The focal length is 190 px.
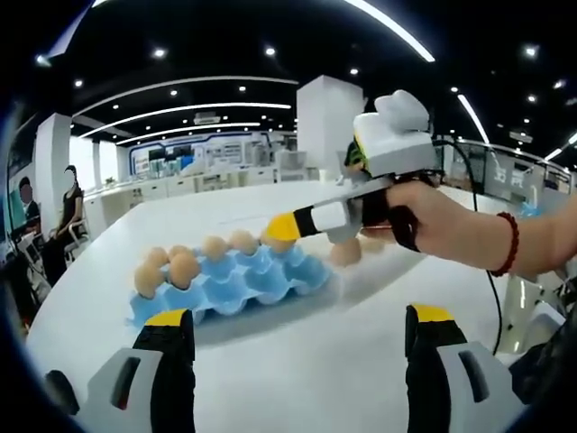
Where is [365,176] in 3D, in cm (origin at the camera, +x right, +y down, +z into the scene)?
(40.4, -25.6, 103.3)

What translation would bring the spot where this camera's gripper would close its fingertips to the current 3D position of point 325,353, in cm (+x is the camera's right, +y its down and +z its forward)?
(3.0, 7.1, 1.9)

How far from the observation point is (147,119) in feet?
13.025

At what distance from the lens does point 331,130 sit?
10.733 feet

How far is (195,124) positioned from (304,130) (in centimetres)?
390.1

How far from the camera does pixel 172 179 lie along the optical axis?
2214 mm

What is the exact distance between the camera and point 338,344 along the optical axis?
0.152m

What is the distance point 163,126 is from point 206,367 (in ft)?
23.029

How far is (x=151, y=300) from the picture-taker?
15.6cm

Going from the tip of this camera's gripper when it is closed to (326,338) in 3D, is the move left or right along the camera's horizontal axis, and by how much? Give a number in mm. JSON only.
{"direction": "right", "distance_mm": 33}

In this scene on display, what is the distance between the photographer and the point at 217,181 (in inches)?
129.32

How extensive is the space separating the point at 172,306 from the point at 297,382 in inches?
5.72

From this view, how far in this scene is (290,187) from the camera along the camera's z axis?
41.13 inches

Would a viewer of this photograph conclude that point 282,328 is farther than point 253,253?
No

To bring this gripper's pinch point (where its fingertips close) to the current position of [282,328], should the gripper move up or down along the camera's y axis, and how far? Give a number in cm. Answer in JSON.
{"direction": "down", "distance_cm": 6.0}

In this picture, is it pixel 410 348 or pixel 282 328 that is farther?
pixel 282 328

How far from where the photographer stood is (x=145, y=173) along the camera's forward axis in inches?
180.48

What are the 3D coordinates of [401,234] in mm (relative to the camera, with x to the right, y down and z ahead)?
(108, 14, 173)

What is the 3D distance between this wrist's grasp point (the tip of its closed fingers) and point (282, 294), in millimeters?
73

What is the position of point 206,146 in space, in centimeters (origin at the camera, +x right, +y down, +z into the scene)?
(-294.2, -244.0, 547.5)

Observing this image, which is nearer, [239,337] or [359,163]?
[239,337]

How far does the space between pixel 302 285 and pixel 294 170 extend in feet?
10.134

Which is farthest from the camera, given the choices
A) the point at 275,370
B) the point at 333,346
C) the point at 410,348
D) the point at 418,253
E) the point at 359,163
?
the point at 359,163

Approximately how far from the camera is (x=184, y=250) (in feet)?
0.754

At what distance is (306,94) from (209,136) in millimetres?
3619

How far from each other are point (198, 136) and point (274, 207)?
6.204 meters

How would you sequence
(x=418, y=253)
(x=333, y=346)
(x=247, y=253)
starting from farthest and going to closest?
(x=418, y=253), (x=247, y=253), (x=333, y=346)
